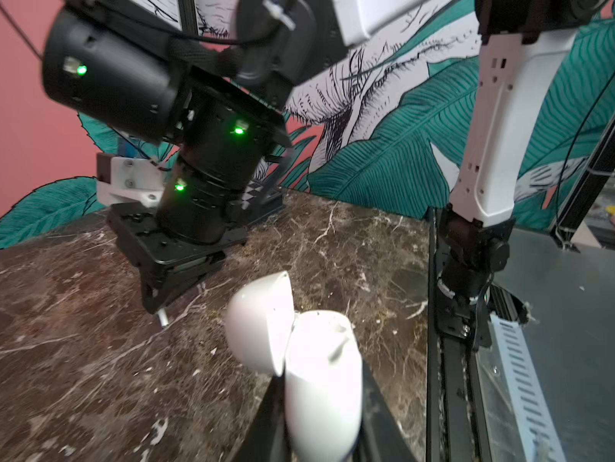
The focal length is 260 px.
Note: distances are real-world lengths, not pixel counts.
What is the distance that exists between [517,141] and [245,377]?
0.39 meters

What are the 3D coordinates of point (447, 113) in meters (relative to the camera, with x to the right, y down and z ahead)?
(0.326, -0.255, 0.576)

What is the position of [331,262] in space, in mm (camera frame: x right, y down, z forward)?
(46, 54, 485)

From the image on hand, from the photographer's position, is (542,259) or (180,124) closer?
(180,124)

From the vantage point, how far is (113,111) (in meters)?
0.15

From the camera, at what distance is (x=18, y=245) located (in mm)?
489

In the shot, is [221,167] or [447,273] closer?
[221,167]

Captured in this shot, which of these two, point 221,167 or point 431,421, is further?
point 431,421

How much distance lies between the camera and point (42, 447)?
0.26 m

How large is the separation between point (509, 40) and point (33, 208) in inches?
31.57

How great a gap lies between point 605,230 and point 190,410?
93.4cm

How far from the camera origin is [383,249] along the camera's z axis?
0.53 m

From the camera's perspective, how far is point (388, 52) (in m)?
0.57

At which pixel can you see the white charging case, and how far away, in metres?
(323, 384), 0.065 metres

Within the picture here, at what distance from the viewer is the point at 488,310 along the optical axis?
39.7 cm

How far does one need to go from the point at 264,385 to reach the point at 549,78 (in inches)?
16.48

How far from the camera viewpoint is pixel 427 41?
53.2 cm

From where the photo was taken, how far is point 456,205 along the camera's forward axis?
34.3 cm
